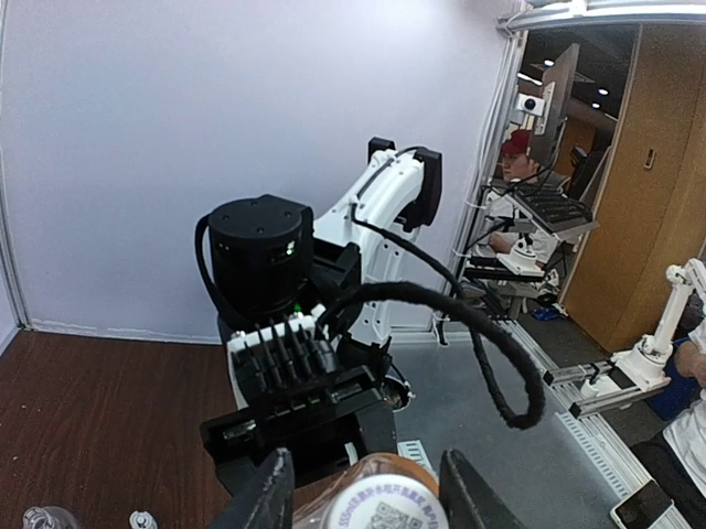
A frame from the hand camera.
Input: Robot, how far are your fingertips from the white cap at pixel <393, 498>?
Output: Looks like 1.8 centimeters.
